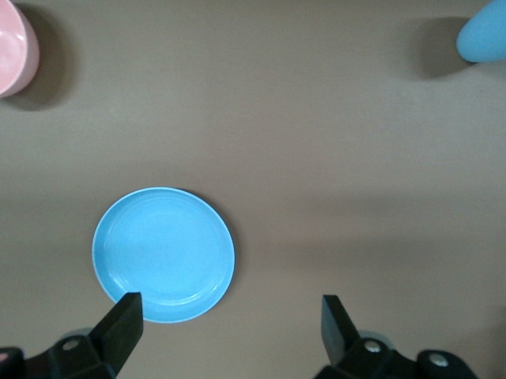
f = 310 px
[request] What horizontal direction, left or right, takes the blue plate at (164,246) to the pink plate at (16,79) in this picture?
[reply] Left.
[request] In this image, which way should the gripper move vertically to get farther from the pink plate at (16,79)? Answer up or down.
[reply] Down.
[request] Assuming the pink plate at (16,79) stays put, should the blue plate at (164,246) be carried down or up in the picture to reach it?
[reply] Up.
